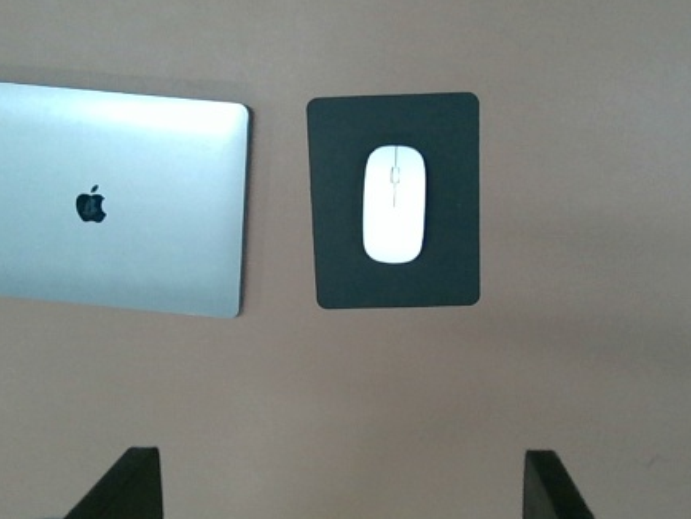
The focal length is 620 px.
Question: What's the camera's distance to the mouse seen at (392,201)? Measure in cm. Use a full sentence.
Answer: From the viewpoint of this photo, the mouse seen at (392,201) is 58.5 cm away.

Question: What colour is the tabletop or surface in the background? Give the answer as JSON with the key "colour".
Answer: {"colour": "beige-brown"}

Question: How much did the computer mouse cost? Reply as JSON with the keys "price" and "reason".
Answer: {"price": null, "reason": "The photo doesn't show what it cost."}

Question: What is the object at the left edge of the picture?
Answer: It is a closed laptop with an apple-shaped logo on its lid.

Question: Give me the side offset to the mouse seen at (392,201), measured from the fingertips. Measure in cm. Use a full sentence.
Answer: For the fingers to line up with the mouse seen at (392,201), the hand should shift 2.1 cm to the right.

